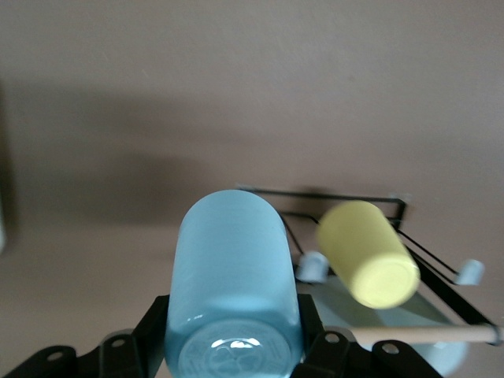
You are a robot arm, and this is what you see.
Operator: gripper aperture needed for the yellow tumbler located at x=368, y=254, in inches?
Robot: roughly 2.5 inches
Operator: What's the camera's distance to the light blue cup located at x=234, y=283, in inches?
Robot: roughly 4.9 inches
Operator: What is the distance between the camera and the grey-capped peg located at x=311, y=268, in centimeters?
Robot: roughly 29.3 centimeters
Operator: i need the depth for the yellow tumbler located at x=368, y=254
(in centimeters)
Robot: roughly 25.2 centimeters
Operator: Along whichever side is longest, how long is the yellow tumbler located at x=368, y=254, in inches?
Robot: roughly 4.1 inches
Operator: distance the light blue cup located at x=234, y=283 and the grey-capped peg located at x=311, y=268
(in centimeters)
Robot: roughly 18.3 centimeters
